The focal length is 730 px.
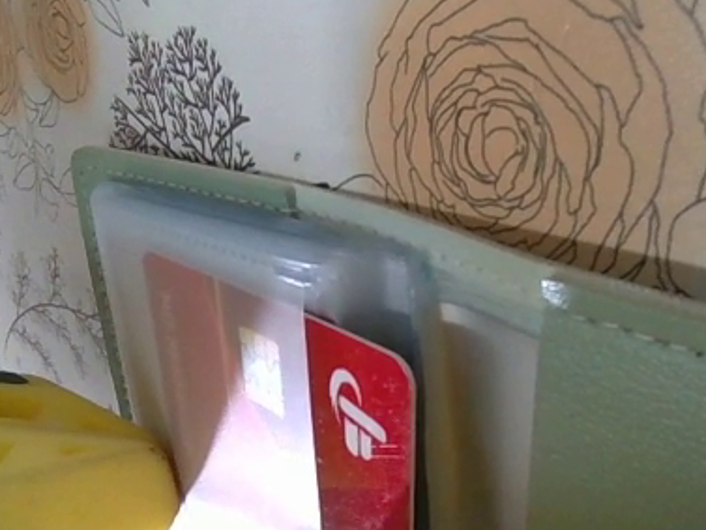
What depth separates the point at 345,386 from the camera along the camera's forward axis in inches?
3.31

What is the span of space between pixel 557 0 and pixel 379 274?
3.3 cm

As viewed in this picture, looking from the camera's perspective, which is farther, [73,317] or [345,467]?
[73,317]

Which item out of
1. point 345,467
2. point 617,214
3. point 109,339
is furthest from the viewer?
point 109,339

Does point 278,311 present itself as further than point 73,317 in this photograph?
No

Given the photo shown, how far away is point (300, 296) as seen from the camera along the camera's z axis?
0.283 ft

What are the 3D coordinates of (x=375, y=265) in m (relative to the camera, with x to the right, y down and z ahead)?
(0.003, 0.000, 0.083)

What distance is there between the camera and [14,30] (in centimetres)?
16.1

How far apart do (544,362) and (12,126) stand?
15.2cm

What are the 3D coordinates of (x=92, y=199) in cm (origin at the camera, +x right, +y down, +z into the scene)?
(-4.2, -1.0, 12.2)

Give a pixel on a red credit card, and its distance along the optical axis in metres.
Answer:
[360,441], 0.085 metres

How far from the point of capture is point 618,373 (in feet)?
0.206

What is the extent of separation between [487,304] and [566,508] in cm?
2.2

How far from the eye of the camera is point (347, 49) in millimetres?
87

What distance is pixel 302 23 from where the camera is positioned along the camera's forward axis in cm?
9.2

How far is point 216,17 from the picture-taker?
0.344 ft

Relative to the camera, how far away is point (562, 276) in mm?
67
